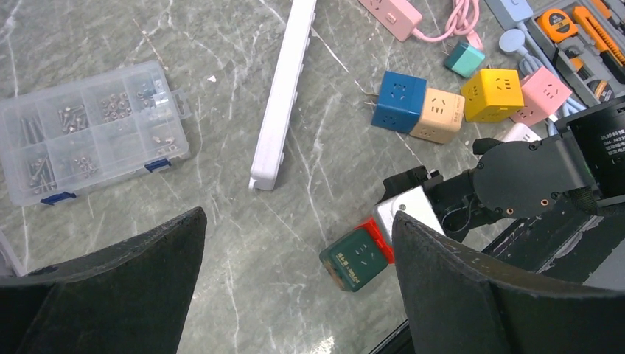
If the white power strip at pixel (283, 95) were exchanged with the beige cube at pixel (439, 123), would the white power strip at pixel (283, 95) have to travel rightward in the camera's view?
Answer: Yes.
If the arm must approach the beige cube at pixel (439, 123) from the side without crossing over the white power strip at pixel (283, 95) in the image, should it come from the right or left?
Answer: Right.
